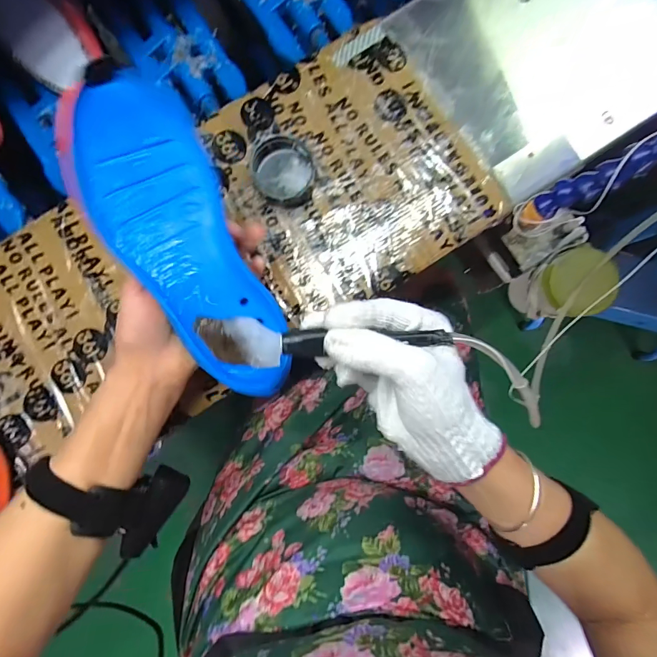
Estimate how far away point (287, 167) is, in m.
0.364
